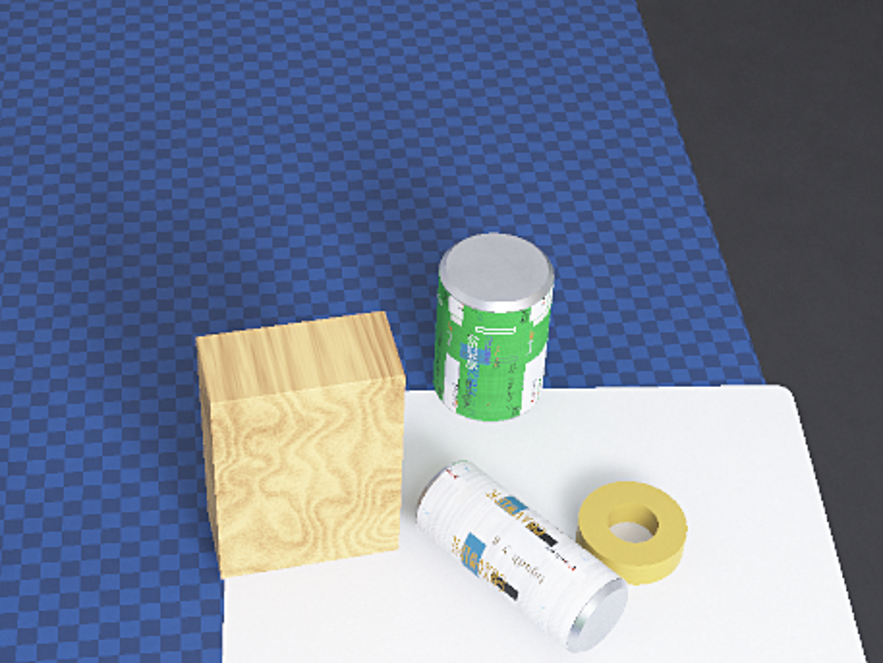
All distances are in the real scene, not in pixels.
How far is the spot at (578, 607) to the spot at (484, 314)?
20.0 cm.
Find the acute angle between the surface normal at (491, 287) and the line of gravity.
0°.
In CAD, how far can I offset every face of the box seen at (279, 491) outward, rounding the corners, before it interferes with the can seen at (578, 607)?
1.0 cm.
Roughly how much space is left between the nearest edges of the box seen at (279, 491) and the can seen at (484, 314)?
7.8 cm.
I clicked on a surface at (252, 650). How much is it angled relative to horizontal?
0°.
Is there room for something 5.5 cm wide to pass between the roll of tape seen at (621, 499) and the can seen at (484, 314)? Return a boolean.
True
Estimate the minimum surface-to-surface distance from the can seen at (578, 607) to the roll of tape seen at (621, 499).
1.5 cm.
